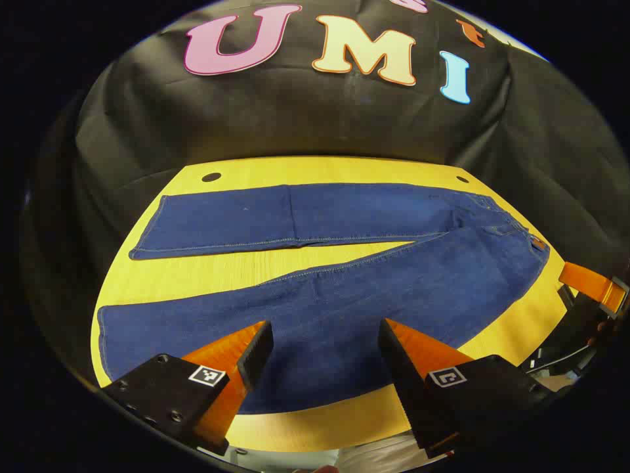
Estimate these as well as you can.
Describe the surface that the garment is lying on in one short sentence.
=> It is lying on a yellow tabletop with a dark hole near each far corner.
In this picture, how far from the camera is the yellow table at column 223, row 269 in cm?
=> It's about 22.5 cm away.
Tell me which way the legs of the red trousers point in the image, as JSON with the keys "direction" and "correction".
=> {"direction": "left", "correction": "The trousers are dark blue, not red."}
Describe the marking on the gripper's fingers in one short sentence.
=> Each finger has a small black-and-white square marker on it.
